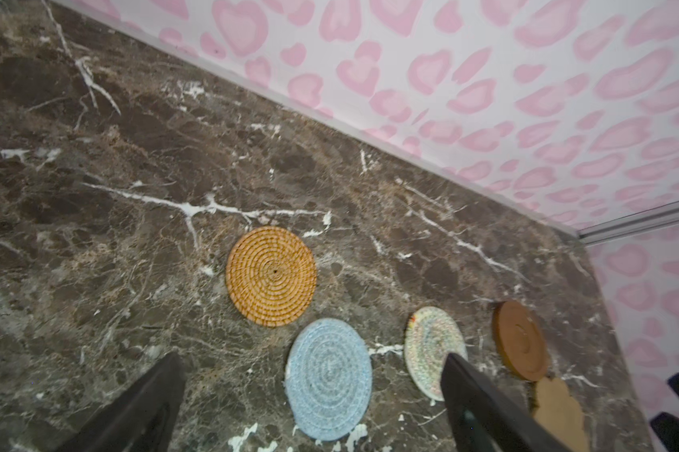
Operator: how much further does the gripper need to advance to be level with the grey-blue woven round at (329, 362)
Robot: 13.6 cm along the approach axis.
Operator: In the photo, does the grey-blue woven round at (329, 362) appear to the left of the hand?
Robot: No
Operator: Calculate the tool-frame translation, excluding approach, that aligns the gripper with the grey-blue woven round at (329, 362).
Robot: The gripper should go 2.4 cm to the right and 18.2 cm down.
